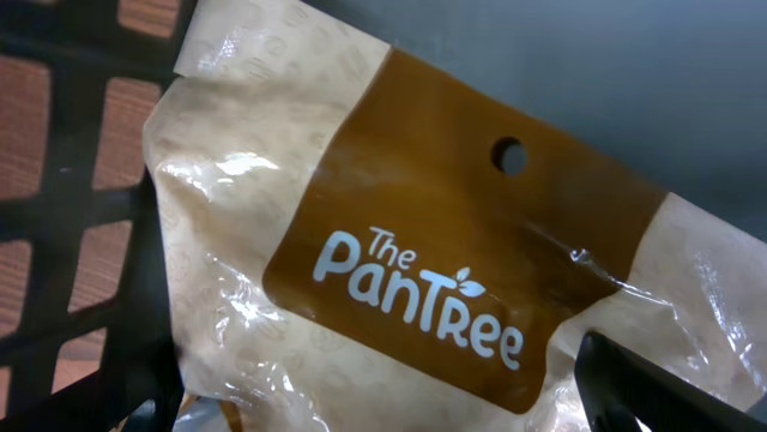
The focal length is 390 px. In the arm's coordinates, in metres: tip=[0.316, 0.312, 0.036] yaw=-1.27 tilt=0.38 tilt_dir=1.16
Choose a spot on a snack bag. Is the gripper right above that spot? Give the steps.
Snack bag: pixel (398, 275)
Spot straight below the gripper: (380, 354)
Error right in the picture: about 0.005 m
Error up in the picture: about 0.022 m
Picture right, in the arm's axes = (cos(yaw), sin(yaw)) = (cos(-1.27), sin(-1.27)) = (0.296, -0.955)
Picture up, in the arm's axes = (-sin(yaw), cos(yaw)) = (0.955, 0.296)
Move = error right * picture right + error up * picture up = 0.005 * (0.296, -0.955) + 0.022 * (0.955, 0.296) = (0.022, 0.002) m
Goal = tip + move = (0.316, 0.312) + (0.022, 0.002) = (0.338, 0.314) m
Length of the move = sqrt(0.022^2 + 0.002^2) = 0.022 m
Lined up (within 0.02 m)? 0.022 >= 0.02, so no
